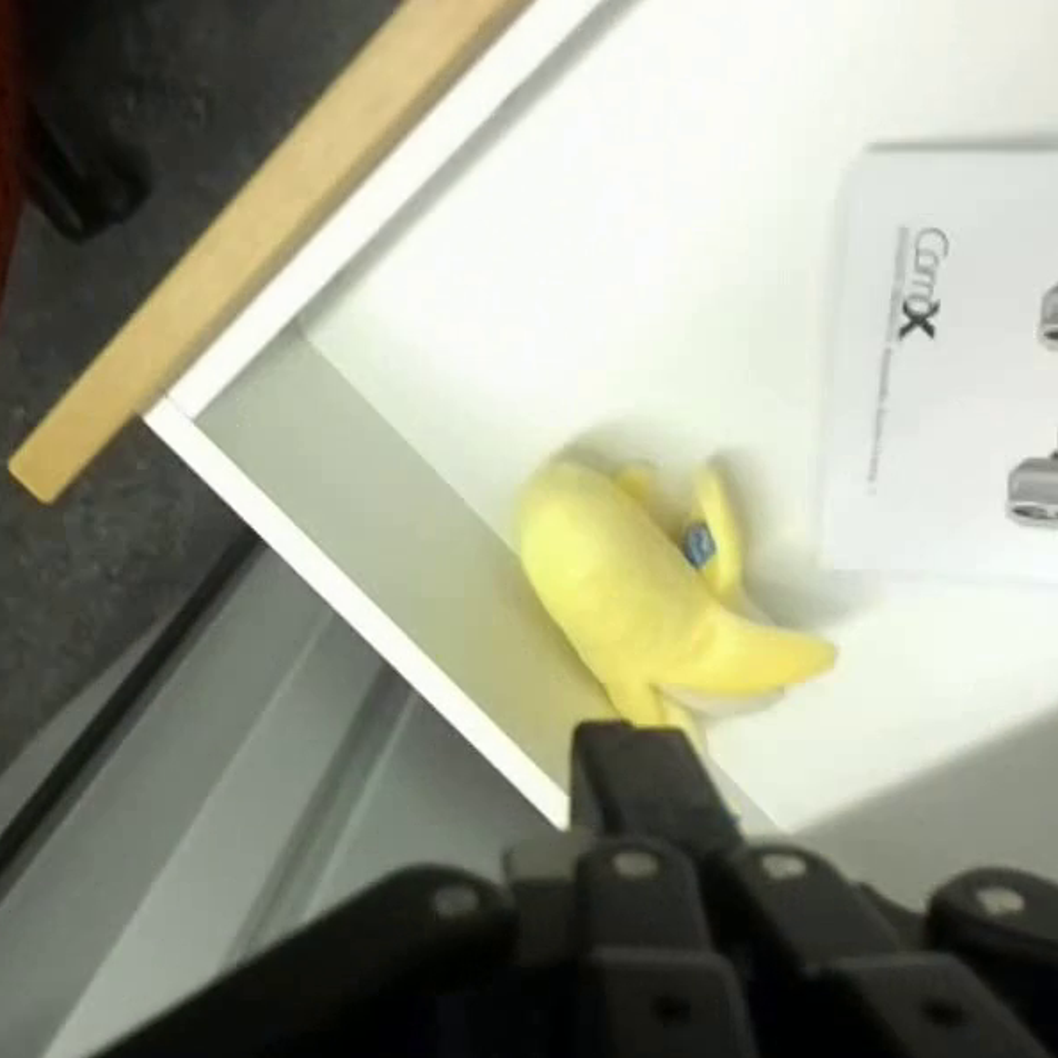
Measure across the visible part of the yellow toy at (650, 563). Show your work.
True span ≈ 12.0 cm
Endpoints: (581, 444), (735, 708)
Span in pixels = √((735 - 581)² + (708 - 444)²) = 306 px
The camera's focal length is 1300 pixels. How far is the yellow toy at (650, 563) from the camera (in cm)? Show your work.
Depth = focal length · true span / span in pixels = 1300 · 12.0 / 306 = 51.0 cm
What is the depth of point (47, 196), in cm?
130.6
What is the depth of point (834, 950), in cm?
11.2
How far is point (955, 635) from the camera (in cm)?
50.3
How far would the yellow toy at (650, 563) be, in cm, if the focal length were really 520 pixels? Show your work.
Depth = focal length · true span / span in pixels = 520 · 12.0 / 306 = 20.4 cm
